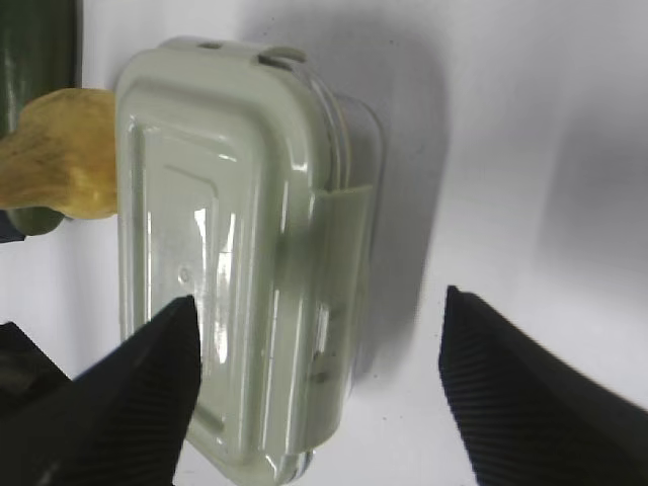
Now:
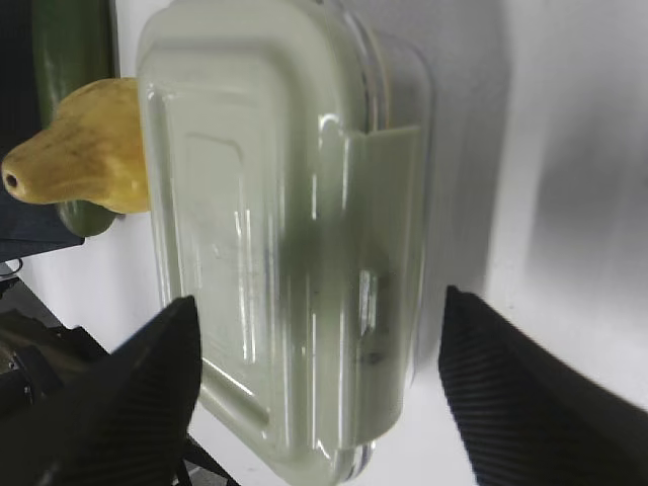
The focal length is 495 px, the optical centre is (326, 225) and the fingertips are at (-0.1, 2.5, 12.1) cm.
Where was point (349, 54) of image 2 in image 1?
[320, 124]
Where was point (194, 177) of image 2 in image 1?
[169, 205]
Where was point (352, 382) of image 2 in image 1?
[302, 397]
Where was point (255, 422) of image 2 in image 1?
[211, 429]
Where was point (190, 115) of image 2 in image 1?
[170, 151]
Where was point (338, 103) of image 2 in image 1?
[309, 166]
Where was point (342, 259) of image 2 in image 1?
[301, 292]
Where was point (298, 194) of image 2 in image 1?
[267, 235]
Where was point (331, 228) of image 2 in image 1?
[295, 266]
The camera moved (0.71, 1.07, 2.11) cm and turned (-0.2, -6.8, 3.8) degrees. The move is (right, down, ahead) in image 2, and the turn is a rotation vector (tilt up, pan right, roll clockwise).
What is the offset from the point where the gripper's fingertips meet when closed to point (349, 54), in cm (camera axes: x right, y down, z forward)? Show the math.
In image 1: (320, 124)
Lens distortion: small
With the camera's turn undone = (320, 124) rotated by (0.2, 6.8, -3.8) degrees = (372, 120)
Parallax in y = 120 − 54 = 66 px
Pixels from centre = 120 − 225 = -105 px
Depth = (focal length × move down − pixels from centre × move ahead) ÷ parallax = (495 × 1.07 − (-105) × 2.11) ÷ 66 = (529.65 − (-221.55)) ÷ 66 = 751.2 ÷ 66 = 11.4 cm
Right of the camera = (x − centre x) × depth ÷ focal length = (349 − 326) × 11.4 ÷ 495 = 0.5 cm
Down from the camera = (y − centre y) × depth ÷ focal length = (54 − 225) × 11.4 ÷ 495 = -3.9 cm
From the fingertips = (right, down, depth) − fingertips = (0.5, -3.9, 11.4) − (-0.1, 2.5, 12.1) = (0.6, -6.4, -0.7) cm
Between the fingers? no
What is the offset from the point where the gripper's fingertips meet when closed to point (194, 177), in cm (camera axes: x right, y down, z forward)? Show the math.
In image 1: (169, 205)
Lens distortion: small
With the camera's turn undone = (169, 205) rotated by (0.2, 6.8, -3.8) degrees = (231, 212)
Parallax in x = 231 − 194 = 37 px
Pixels from centre = 231 − 326 = -95 px
Depth = (focal length × move right − pixels from centre × move ahead) ÷ parallax = (495 × 0.71 − (-95) × 2.11) ÷ 37 = (351.45 − (-200.45)) ÷ 37 = 551.9 ÷ 37 = 14.9 cm
Right of the camera = (x − centre x) × depth ÷ focal length = (194 − 326) × 14.9 ÷ 495 = -4.0 cm
Down from the camera = (y − centre y) × depth ÷ focal length = (177 − 225) × 14.9 ÷ 495 = -1.4 cm
From the fingertips = (right, down, depth) − fingertips = (-4.0, -1.4, 14.9) − (-0.1, 2.5, 12.1) = (-3.9, -3.9, 2.8) cm
Between the fingers? no
